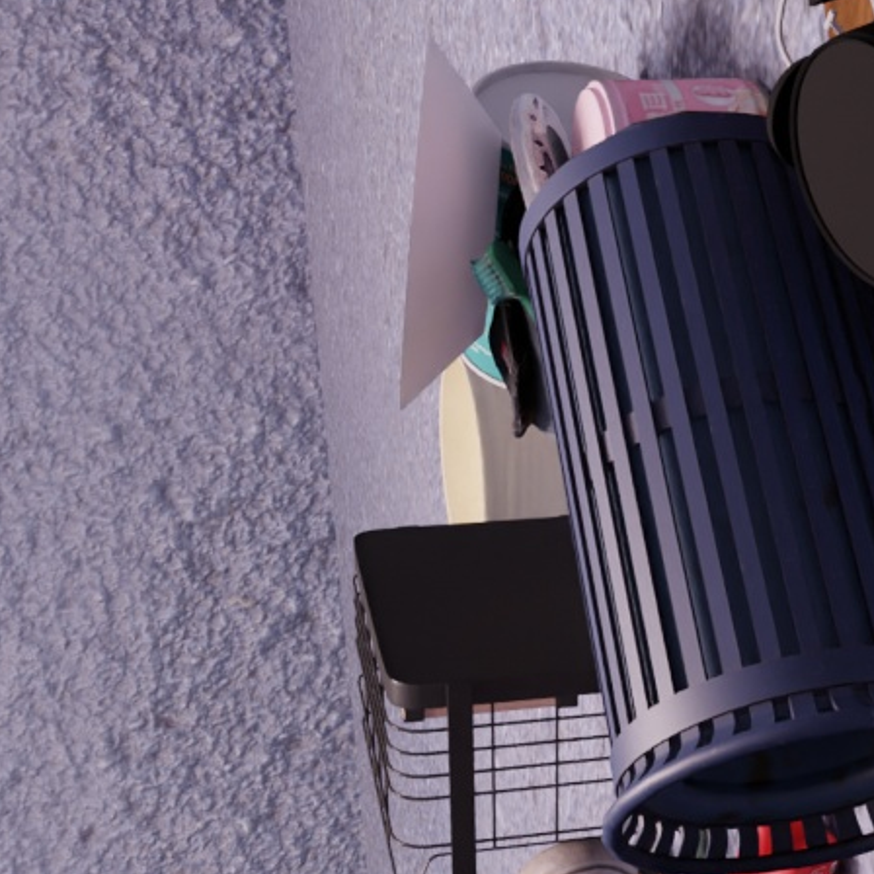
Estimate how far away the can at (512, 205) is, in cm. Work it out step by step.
Edges: (589, 64), (470, 369)
Actual span ≈ 17.2 cm
Apparent span = √((589 - 470)² + (369 - 64)²) = 327 px
Focal length ≈ 1790 px
Depth = focal length × actual span / apparent span = 1790 × 17.2 / 327 = 94.2 cm
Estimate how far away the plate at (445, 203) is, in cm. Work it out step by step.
Edges: (436, 44), (407, 404)
Actual span ≈ 17.0 cm
Apparent span = √((436 - 407)² + (404 - 44)²) = 361 px
Depth = focal length × actual span / apparent span = 1790 × 17.0 / 361 = 84.3 cm
